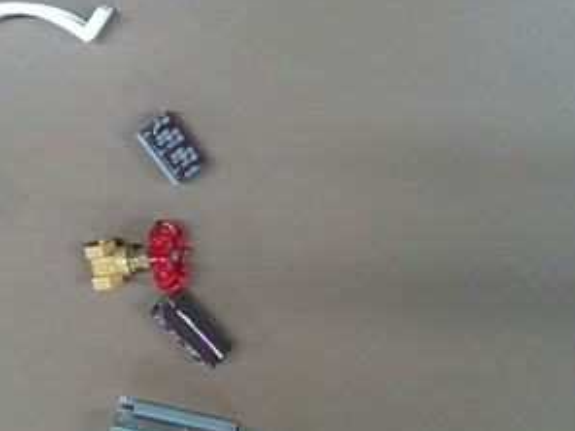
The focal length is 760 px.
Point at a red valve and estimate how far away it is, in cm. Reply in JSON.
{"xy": [166, 239], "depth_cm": 53.4}
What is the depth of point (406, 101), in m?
0.540
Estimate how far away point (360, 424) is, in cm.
59.2
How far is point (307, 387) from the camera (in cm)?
58.9
